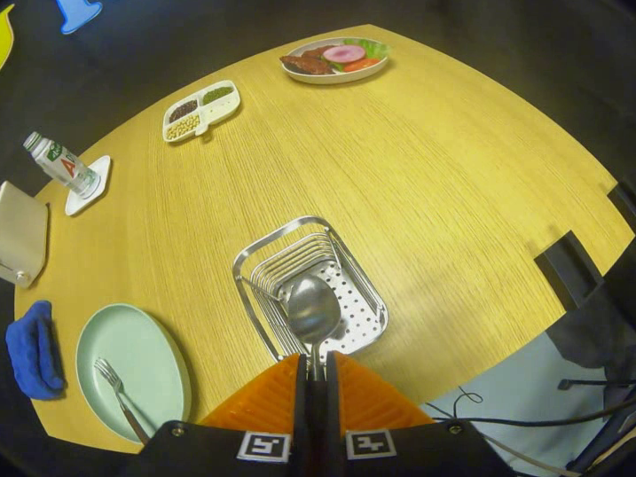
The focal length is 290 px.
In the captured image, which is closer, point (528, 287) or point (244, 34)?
point (528, 287)

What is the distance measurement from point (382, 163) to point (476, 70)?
37.3 centimetres

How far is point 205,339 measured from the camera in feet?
0.917

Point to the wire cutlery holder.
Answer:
(359,309)

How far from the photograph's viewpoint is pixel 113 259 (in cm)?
35.9

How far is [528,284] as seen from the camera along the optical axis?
231mm

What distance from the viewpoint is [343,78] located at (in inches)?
16.91

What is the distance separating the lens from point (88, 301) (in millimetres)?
331

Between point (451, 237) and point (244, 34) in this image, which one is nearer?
point (451, 237)

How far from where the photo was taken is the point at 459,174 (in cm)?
30.7

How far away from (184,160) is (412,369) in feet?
1.545

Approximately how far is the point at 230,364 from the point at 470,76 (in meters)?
0.647

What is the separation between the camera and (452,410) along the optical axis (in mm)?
768

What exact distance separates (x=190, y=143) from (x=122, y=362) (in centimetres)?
42.1

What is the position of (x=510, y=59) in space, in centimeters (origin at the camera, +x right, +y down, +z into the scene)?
(37.8, -40.3, 34.4)

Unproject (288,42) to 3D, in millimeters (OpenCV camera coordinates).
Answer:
(-80, -604, 584)

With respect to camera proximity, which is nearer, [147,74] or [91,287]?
[91,287]

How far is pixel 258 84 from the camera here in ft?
1.664
